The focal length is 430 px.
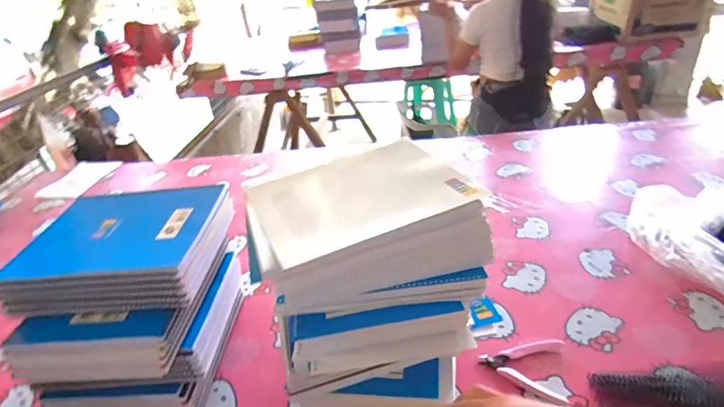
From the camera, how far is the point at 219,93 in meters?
2.200

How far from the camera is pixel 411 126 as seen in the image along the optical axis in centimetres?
250.1

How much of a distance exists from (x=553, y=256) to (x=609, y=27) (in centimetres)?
171.2

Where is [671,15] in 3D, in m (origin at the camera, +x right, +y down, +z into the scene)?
(1.371, -0.832, 1.921)

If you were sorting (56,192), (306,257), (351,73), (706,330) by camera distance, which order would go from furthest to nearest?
1. (351,73)
2. (56,192)
3. (706,330)
4. (306,257)

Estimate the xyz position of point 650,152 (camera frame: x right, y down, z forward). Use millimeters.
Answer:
(728, -128, 1091)

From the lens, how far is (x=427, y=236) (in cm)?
48.7

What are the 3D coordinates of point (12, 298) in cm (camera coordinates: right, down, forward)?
(-43.1, 11.7, 53.5)

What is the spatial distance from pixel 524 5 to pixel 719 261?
3.893 ft

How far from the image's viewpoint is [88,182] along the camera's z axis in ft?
4.287

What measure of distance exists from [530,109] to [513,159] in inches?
27.25

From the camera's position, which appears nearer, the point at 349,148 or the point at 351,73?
the point at 349,148

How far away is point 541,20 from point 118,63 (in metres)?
1.715

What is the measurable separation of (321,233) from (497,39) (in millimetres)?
1410

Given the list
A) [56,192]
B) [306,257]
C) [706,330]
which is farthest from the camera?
[56,192]

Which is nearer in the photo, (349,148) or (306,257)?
(306,257)

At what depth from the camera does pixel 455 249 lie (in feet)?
1.668

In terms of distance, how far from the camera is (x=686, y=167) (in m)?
0.990

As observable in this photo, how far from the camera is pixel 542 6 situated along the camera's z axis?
62.14 inches

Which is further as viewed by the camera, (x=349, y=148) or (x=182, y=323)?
(x=349, y=148)

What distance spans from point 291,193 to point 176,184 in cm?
84.2

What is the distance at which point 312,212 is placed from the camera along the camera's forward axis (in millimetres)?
506

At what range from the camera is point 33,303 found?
54.1 cm
